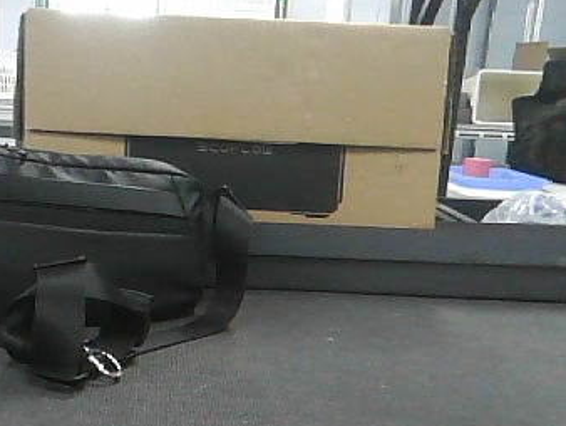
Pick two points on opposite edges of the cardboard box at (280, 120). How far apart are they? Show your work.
True span ≈ 45.2 cm
Endpoints: (17, 108), (441, 128)
Span in the image = √((441 - 17)² + (128 - 108)²) = 424 px
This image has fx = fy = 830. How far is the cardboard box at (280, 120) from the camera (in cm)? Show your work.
Distance = focal length · true span / span in the image = 830 · 45.2 / 424 = 88.5 cm
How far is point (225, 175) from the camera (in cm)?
88.5
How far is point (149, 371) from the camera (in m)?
0.657
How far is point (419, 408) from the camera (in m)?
0.602
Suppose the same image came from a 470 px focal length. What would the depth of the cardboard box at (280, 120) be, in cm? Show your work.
Distance = focal length · true span / span in the image = 470 · 45.2 / 424 = 50.1 cm
